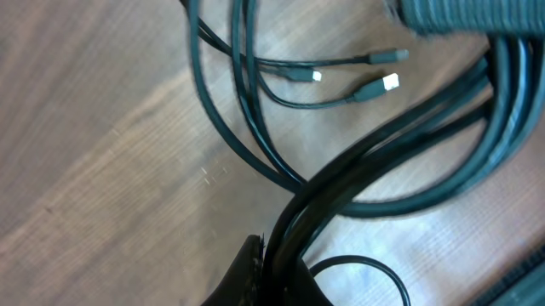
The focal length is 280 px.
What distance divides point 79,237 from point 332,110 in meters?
0.271

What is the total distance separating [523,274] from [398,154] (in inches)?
12.63

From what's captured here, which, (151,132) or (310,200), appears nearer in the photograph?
(310,200)

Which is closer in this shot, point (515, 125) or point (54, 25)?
point (515, 125)

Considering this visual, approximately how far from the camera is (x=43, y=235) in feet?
0.863

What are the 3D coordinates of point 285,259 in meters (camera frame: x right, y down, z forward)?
(0.003, 0.029, 0.075)

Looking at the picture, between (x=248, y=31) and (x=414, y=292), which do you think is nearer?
(x=248, y=31)

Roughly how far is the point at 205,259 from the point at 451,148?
263 mm

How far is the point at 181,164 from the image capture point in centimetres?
25.9

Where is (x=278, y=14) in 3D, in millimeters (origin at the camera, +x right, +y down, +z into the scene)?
(4, -124, 245)

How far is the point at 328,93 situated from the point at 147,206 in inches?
7.93

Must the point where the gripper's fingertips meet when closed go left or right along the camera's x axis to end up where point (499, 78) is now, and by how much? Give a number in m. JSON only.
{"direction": "right", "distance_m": 0.061}

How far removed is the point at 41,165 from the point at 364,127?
303mm

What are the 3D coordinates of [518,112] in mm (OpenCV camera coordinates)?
(62, -10, 70)

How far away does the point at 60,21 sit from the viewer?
24.0cm

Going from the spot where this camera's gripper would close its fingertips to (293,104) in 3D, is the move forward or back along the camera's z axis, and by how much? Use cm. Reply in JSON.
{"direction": "forward", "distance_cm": 15.9}

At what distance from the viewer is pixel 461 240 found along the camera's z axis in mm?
278

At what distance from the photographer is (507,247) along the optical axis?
0.281 m

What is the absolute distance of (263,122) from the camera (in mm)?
256

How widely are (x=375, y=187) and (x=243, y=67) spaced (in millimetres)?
169

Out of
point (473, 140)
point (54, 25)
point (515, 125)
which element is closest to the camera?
point (515, 125)

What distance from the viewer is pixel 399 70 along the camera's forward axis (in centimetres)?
25.5

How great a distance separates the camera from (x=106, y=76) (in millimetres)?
247

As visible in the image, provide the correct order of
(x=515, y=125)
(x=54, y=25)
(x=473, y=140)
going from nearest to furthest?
1. (x=515, y=125)
2. (x=54, y=25)
3. (x=473, y=140)

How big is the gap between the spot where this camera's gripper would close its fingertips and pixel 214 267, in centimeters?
20.3

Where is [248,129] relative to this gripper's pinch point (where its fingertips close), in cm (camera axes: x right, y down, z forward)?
(-2.2, -5.6, 16.2)

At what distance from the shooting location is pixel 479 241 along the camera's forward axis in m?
0.279
